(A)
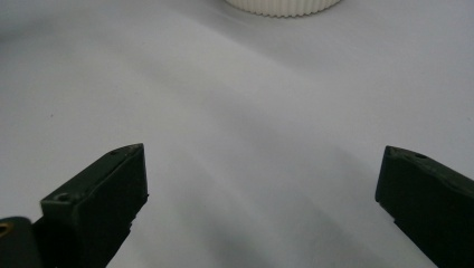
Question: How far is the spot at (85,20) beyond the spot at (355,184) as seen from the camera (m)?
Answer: Roughly 0.165 m

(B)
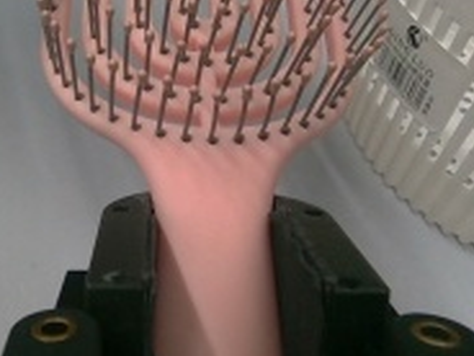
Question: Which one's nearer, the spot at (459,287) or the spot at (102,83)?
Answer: The spot at (102,83)

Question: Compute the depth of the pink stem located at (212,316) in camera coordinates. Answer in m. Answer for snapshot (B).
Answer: Roughly 0.087 m

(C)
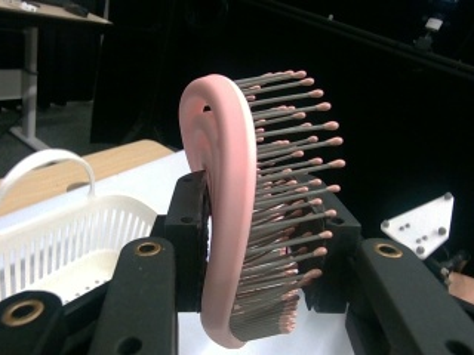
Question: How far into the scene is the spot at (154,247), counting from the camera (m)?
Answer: Roughly 0.072 m

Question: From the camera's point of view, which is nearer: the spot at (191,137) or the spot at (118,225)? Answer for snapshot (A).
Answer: The spot at (118,225)

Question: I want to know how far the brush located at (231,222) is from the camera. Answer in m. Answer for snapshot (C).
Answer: Roughly 0.070 m

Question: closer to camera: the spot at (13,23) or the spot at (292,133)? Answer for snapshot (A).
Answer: The spot at (292,133)

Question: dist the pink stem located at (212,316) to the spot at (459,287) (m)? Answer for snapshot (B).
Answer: Roughly 0.166 m

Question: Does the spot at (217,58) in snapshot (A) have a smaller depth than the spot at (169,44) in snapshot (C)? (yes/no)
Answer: Yes

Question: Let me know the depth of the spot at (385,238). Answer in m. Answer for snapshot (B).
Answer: Roughly 0.235 m

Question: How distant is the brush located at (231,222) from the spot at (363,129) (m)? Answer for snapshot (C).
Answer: Roughly 1.296 m

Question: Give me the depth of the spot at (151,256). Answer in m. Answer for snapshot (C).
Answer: Roughly 0.068 m

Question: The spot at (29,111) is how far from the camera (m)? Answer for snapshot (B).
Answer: Roughly 0.253 m

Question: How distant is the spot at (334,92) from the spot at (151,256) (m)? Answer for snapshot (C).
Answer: Roughly 1.313 m

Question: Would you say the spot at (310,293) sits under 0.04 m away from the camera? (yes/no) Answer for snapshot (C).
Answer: No

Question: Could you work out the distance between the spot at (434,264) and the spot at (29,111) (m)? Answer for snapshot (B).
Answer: Roughly 0.186 m

